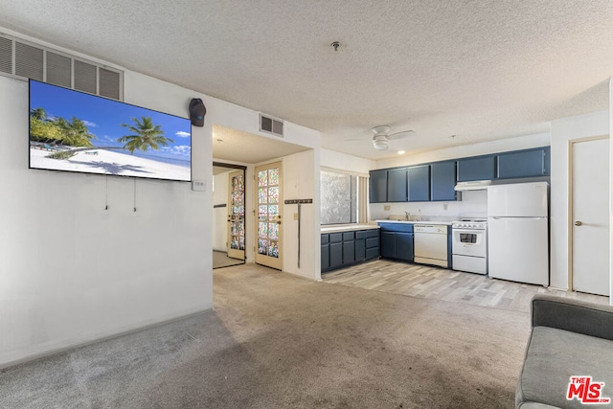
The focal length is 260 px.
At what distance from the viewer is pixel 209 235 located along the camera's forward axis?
10.3 ft

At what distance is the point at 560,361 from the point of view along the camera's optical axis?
1.15 metres

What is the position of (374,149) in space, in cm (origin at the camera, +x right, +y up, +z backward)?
(151, 120, -577)

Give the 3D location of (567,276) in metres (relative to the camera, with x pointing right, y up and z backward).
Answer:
(3.78, -1.04, -3.79)

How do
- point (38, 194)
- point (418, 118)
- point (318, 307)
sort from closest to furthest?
point (38, 194) < point (318, 307) < point (418, 118)

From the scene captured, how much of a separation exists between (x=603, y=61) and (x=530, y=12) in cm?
135

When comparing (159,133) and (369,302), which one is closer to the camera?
(159,133)

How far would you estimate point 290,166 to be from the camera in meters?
4.91

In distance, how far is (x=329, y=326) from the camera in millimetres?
2654

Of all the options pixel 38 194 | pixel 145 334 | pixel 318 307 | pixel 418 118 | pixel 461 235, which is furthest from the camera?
pixel 461 235

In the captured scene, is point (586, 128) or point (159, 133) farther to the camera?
point (586, 128)

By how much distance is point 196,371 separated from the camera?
1.94m

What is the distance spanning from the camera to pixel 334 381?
1800 mm

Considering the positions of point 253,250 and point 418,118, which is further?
point 253,250

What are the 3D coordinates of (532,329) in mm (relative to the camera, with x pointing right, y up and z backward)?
(1334, -742, -1548)

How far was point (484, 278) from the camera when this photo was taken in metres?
4.54

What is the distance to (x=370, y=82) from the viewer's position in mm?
2781

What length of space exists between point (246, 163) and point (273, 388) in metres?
4.65

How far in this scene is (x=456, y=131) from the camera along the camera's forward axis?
4.49m

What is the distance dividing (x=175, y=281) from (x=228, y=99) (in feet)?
7.25

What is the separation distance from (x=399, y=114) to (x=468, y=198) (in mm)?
2926

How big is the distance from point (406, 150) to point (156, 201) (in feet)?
16.8

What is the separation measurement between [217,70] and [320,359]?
2.76m
